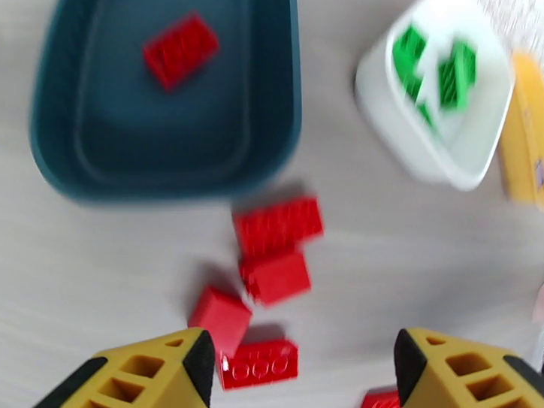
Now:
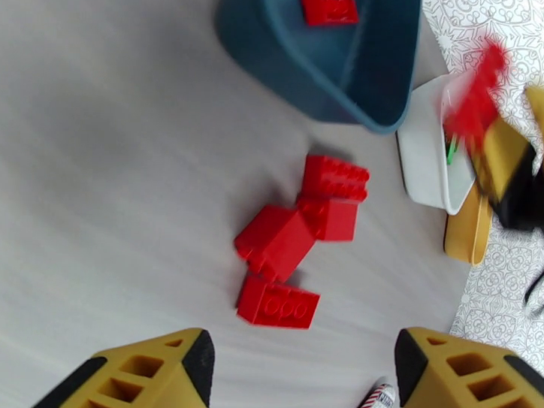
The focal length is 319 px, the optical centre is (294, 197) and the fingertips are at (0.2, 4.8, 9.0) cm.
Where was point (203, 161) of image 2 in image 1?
[128, 278]
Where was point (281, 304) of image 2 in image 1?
[250, 368]
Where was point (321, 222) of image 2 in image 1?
[257, 290]
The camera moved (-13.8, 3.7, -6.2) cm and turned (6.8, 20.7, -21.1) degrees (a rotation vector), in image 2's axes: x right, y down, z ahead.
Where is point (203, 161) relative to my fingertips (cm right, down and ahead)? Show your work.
Same point in image 1: (128, 278)
Lens distortion: too large to triangulate
Depth by eye: about 18.9 cm
Right of the camera: about -5.6 cm
Down from the camera: about -2.2 cm
Offset = (right, down, depth) - fingertips = (-5.6, -2.2, 18.9) - (0.2, 4.8, 9.0) = (-5.8, -7.0, 9.9) cm
Between the fingers? no
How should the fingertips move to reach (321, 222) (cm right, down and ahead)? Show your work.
Same point in image 1: (257, 290)
Lens distortion: small
Corrected for the turn = (257, 290) rotated by (-6.8, -20.7, 21.1) degrees = (80, 302)
Shift in x = 80 - 321 = -241 px
Pixels from centre = 80 - 294 = -214 px
Depth = (focal length * move right - pixels from centre * move ahead) / shift = (319 * (-13.8) - (-214) * (-6.2)) / (-241) = (-4402.2 - 1326.8) / (-241) = -5729 / (-241) = 23.8 cm
Right of the camera = (x - centre x) * depth / focal length = (321 - 294) * 23.8 / 319 = 2.0 cm
Down from the camera = (y - centre y) * depth / focal length = (222 - 197) * 23.8 / 319 = 1.9 cm
Offset = (right, down, depth) - fingertips = (2.0, 1.9, 23.8) - (0.2, 4.8, 9.0) = (1.8, -2.9, 14.8) cm
Between the fingers? no
